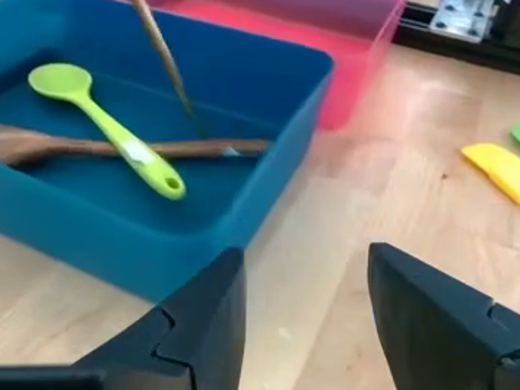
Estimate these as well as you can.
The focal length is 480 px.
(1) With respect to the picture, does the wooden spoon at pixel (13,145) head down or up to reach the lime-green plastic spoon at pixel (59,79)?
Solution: up
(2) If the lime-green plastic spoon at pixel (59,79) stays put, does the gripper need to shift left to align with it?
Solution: yes
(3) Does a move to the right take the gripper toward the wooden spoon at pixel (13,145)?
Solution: no
